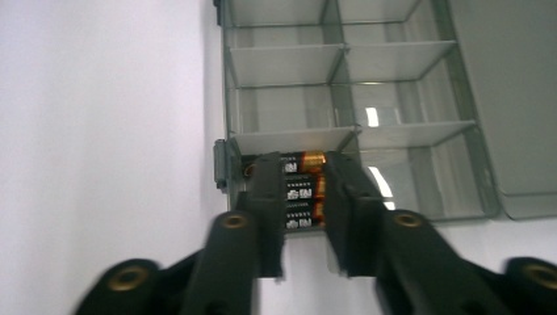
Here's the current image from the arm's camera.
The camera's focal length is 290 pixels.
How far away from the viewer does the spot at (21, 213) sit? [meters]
Roughly 0.168 meters.
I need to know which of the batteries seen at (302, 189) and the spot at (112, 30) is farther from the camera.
The spot at (112, 30).
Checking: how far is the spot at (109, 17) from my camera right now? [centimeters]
Roughly 20.3 centimeters.
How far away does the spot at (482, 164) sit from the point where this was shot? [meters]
Roughly 0.143 meters.
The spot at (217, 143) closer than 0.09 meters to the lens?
No.
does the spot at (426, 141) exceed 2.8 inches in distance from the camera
Yes.
